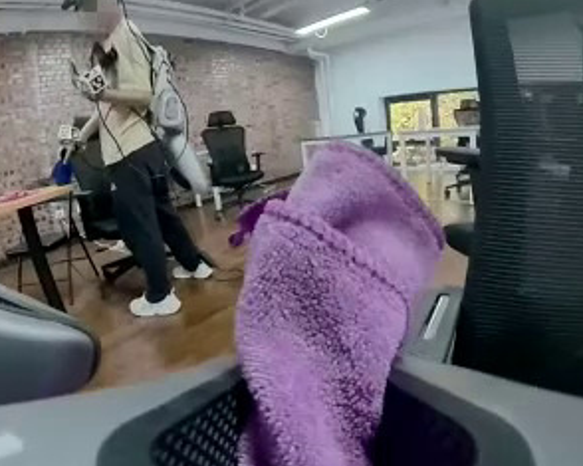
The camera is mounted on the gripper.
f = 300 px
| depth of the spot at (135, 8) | 2.67 m |
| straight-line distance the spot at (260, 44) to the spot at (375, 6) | 1.95 m |
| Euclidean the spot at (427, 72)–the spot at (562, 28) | 4.91 m |
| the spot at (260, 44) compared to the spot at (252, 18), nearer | the spot at (252, 18) |
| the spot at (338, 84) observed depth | 5.12 m |
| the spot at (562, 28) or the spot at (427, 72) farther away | the spot at (427, 72) |
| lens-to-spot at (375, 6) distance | 3.84 m |
